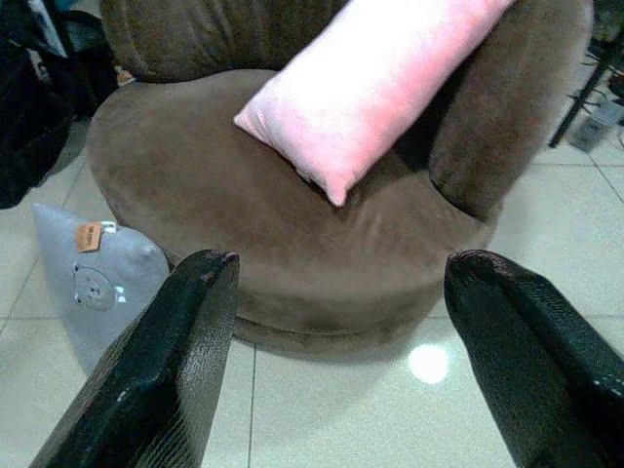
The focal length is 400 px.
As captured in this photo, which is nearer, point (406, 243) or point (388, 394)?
point (406, 243)

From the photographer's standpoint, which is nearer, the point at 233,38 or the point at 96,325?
the point at 96,325

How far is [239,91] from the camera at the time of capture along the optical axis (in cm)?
79.9

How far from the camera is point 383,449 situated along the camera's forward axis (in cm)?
74.0

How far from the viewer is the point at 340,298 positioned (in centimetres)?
57.3

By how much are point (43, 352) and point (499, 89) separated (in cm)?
98.7

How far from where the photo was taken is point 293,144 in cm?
57.6

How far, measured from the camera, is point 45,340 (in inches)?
33.84

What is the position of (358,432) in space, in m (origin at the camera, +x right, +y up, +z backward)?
(0.090, -0.388, -0.759)

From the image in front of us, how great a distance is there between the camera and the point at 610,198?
1164 mm

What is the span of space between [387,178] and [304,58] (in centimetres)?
23.2

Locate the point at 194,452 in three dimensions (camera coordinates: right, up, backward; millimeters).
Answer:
(-21, -41, -72)

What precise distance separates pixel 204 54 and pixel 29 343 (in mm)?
723

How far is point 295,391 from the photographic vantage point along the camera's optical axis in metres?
0.803

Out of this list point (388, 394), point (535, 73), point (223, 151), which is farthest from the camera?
point (388, 394)

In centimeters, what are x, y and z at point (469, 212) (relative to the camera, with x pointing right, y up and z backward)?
(25.9, 2.9, -65.0)

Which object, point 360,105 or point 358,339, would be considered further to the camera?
point 358,339

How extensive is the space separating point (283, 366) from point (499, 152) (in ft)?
1.897

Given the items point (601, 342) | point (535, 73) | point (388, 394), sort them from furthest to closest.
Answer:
point (388, 394), point (535, 73), point (601, 342)

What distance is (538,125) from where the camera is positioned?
20.72 inches

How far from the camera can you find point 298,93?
0.590m

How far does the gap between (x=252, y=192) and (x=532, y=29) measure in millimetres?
446

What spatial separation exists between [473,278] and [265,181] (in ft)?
1.799
